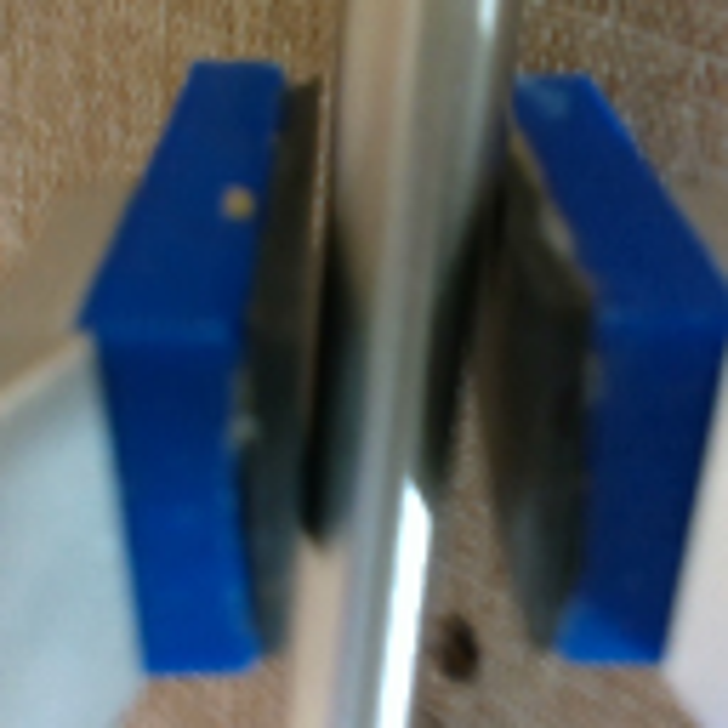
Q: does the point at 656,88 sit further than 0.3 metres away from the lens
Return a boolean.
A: false
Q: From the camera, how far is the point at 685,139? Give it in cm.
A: Approximately 17.0 centimetres.
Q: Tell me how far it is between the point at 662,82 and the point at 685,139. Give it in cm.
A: Roughly 1.2 centimetres.
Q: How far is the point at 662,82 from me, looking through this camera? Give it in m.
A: It's roughly 0.168 metres from the lens.
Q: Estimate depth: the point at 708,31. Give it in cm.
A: About 16.4 centimetres.
